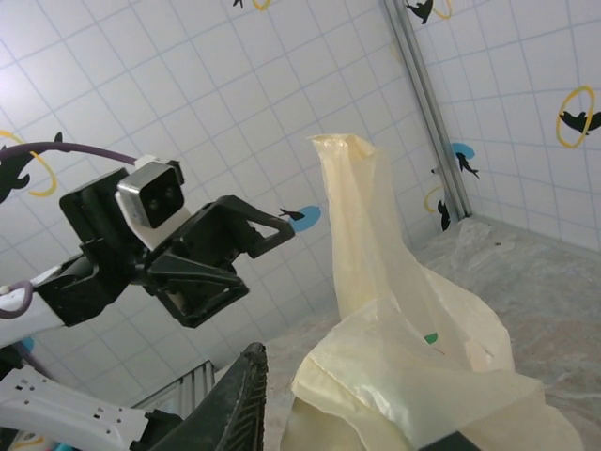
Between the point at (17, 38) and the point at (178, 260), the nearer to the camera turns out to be the point at (178, 260).
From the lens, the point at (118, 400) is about 82.9 centimetres away.
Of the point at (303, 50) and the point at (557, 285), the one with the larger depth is the point at (303, 50).
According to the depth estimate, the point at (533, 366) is 50.6 centimetres from the camera.
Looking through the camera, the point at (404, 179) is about 89.9 centimetres away.
